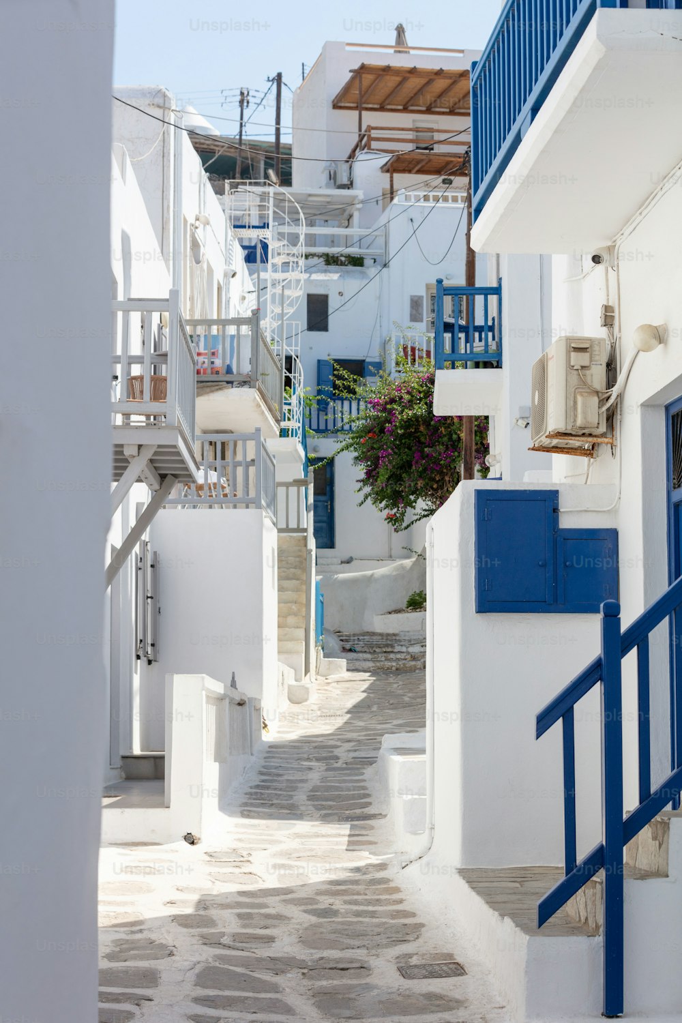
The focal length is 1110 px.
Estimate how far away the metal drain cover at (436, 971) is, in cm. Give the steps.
Opposite edges: (399, 973), (464, 968)
Real size ~ 32.0 cm
Size in pixels = sqrt((464 - 399)**2 + (973 - 968)**2) = 65 px
Depth = focal length * real size / size in pixels = 1110 * 32.0 / 65 = 546.5 cm
